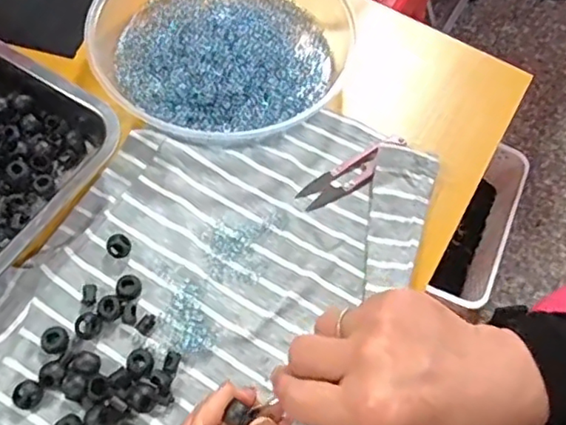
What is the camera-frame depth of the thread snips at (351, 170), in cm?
46.6
